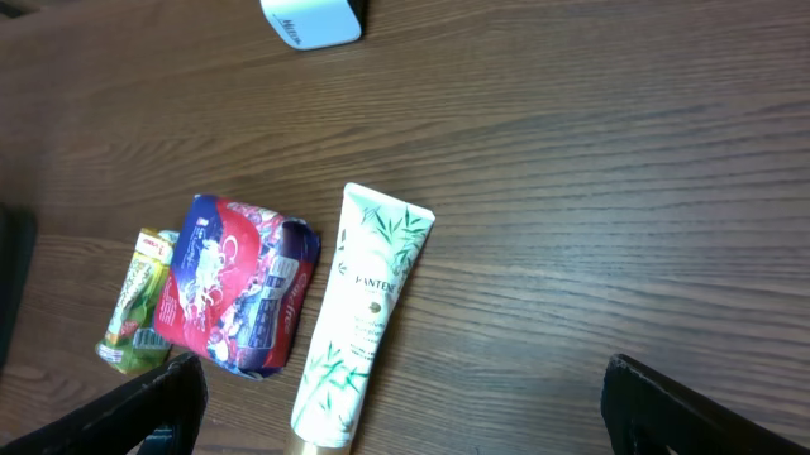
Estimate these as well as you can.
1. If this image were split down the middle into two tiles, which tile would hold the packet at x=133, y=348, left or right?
left
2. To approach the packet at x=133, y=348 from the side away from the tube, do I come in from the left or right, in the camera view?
left
